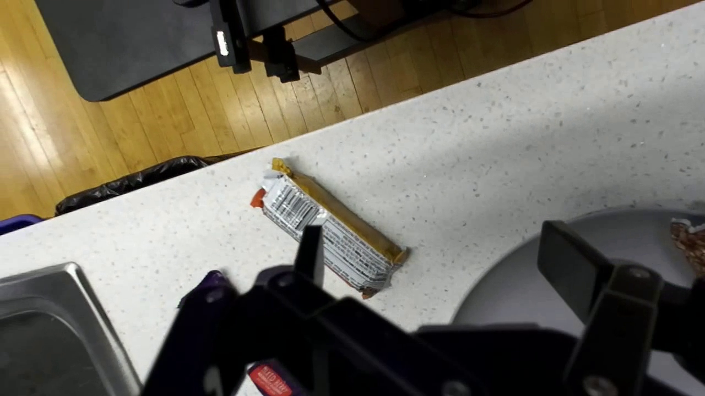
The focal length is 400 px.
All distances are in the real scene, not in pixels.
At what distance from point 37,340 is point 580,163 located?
1.737 ft

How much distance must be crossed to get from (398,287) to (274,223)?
0.111 meters

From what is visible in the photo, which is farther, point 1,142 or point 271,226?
point 1,142

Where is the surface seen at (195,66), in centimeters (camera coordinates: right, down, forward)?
(-49.1, -38.6, 122.5)

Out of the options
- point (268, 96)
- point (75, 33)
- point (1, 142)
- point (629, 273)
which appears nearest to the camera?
point (629, 273)

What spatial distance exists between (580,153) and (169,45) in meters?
0.366

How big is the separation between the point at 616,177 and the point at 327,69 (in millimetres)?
979

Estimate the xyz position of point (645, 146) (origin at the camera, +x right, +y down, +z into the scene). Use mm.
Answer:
(185, -30, 257)

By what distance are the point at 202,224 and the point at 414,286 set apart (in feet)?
0.594

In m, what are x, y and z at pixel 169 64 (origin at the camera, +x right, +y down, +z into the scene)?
(-0.181, -0.125, 0.390)

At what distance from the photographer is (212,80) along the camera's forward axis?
4.017ft

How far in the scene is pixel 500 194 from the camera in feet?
0.926

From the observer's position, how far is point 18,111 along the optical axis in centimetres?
140.2

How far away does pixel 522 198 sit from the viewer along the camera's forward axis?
11.02 inches

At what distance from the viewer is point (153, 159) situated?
133.6 centimetres

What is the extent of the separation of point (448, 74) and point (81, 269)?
3.139ft

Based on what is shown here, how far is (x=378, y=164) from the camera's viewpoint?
294 millimetres

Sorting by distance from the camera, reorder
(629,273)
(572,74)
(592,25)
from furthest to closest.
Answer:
(592,25)
(572,74)
(629,273)

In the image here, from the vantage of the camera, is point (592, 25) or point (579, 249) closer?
point (579, 249)

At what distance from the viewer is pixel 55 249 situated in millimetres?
375

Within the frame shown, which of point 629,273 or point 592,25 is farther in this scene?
point 592,25

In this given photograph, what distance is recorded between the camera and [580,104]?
25.8cm

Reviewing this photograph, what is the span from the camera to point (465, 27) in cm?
104.8
